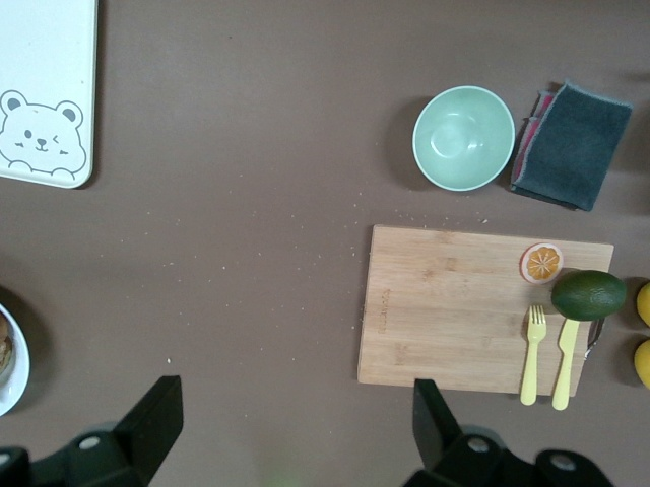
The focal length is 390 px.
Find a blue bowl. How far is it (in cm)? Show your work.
Position in the image: (463, 134)
Opposite edges: (463, 86), (463, 190)
Size in pixels = 190 - 86 = 104 px
Physical size ≈ 11.9 cm
Depth = focal length × physical size / size in pixels = 390 × 11.9 / 104 = 44.6 cm
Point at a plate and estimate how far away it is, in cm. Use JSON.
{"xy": [18, 369], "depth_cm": 56.5}
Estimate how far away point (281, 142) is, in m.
0.512
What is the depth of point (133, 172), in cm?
52.4
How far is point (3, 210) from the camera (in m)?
0.538
